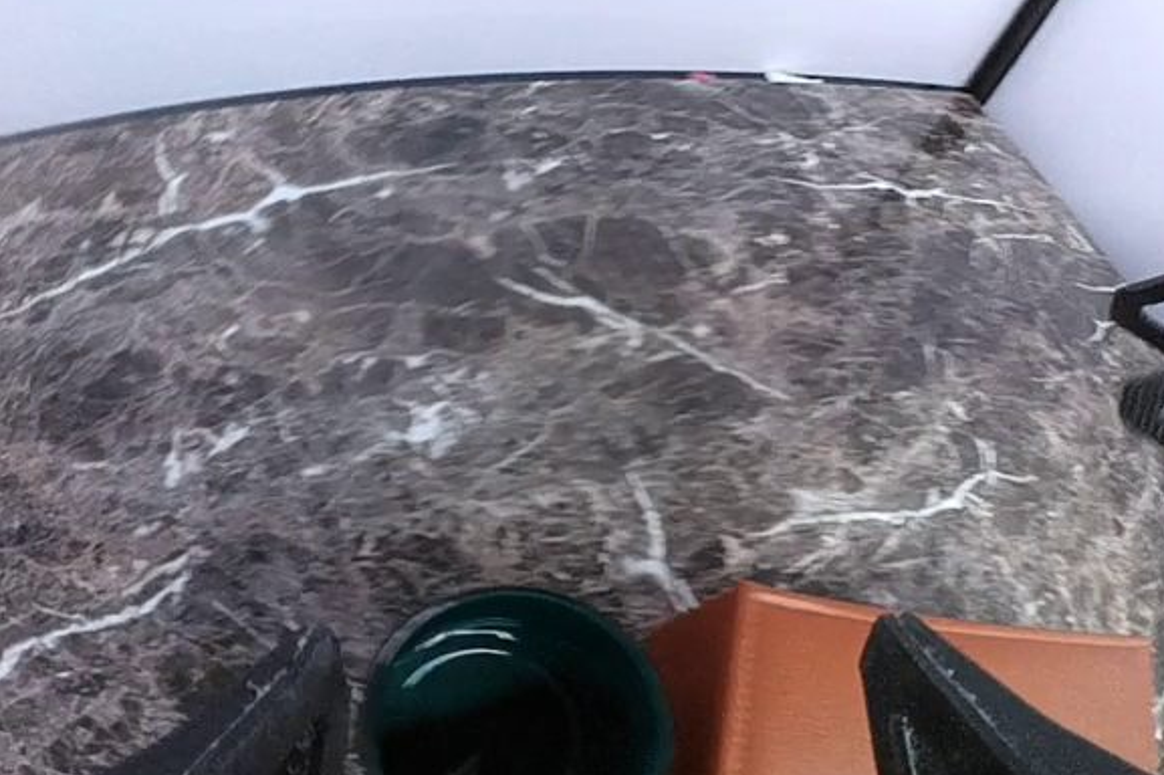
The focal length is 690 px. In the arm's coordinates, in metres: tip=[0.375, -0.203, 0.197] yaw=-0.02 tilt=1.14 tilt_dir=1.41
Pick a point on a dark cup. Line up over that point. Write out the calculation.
Dark cup: at (509, 685)
Spot straight below the gripper: (475, 735)
Offset right in the picture ≈ 0.012 m
Offset up in the picture ≈ 0.020 m
Picture right, in the arm's axes = (cos(yaw), sin(yaw)) = (cos(-0.02), sin(-0.02)) = (1.000, -0.020)
Picture up, in the arm's axes = (-sin(yaw), cos(yaw)) = (0.020, 1.000)
Move = offset right × picture right + offset up × picture up = 0.012 × (1.000, -0.020) + 0.020 × (0.020, 1.000) = (0.012, 0.020) m
Goal = tip + move = (0.375, -0.203) + (0.012, 0.020) = (0.387, -0.183) m
Length of the move = √(0.012² + 0.020²) = 0.023 m
Lined up before moving (within 0.02 m)? 0.023 ≥ 0.02, so no
